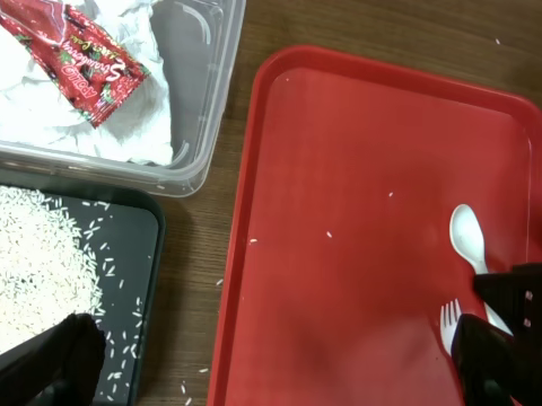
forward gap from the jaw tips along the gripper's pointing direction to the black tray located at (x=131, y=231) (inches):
6.9
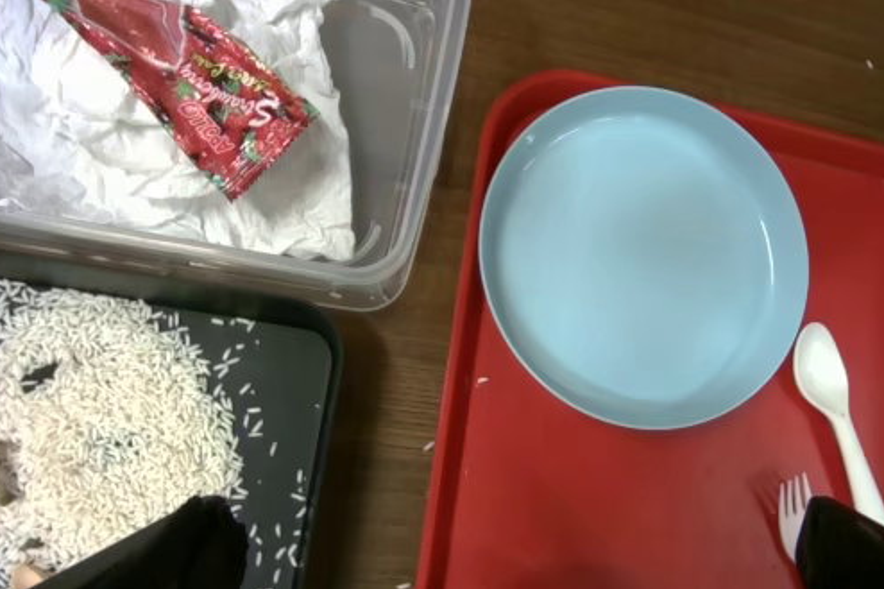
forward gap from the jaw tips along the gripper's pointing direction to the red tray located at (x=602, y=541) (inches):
6.0
